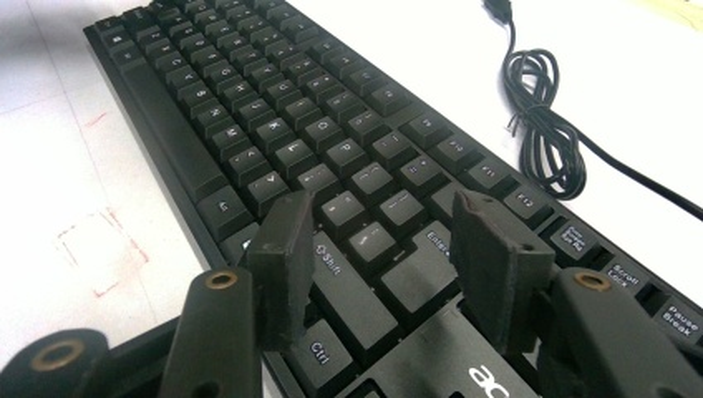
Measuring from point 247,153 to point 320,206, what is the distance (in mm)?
46

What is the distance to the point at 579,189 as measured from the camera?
0.511 feet

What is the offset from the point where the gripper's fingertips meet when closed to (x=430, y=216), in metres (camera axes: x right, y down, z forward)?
(0.023, 0.001, 0.034)

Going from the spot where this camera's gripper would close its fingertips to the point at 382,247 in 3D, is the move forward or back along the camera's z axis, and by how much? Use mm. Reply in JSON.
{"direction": "forward", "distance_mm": 22}

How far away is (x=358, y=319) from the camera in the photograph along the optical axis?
0.12 meters

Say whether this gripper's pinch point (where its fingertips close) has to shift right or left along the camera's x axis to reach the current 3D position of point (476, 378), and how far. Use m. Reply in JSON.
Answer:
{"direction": "right", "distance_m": 0.030}

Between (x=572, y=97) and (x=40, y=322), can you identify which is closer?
(x=40, y=322)

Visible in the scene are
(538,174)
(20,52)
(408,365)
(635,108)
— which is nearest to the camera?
(408,365)

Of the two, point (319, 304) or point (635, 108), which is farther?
point (635, 108)

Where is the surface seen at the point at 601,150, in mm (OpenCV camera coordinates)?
(106, -21, 152)

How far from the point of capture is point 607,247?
0.13 meters

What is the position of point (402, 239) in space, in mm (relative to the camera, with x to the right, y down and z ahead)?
(20, 16, 140)

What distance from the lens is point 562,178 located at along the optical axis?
162 mm

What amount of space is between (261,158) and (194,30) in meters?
0.13

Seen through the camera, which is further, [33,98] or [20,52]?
[20,52]

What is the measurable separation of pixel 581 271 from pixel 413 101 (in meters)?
0.13

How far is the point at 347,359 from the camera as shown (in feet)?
0.37

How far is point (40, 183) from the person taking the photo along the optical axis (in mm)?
183

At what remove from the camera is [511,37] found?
25.1cm

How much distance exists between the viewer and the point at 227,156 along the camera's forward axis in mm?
166

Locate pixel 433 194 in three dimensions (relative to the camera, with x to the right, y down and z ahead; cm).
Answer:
(3.4, -0.1, 14.7)

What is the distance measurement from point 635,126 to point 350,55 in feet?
0.56

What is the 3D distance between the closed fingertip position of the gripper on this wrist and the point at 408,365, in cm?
4.8

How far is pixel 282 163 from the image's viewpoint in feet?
0.53

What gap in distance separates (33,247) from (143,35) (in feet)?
0.48

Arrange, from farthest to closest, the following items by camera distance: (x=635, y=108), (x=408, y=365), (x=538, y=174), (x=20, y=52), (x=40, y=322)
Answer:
(x=20, y=52)
(x=635, y=108)
(x=538, y=174)
(x=40, y=322)
(x=408, y=365)

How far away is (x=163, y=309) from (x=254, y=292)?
0.10m
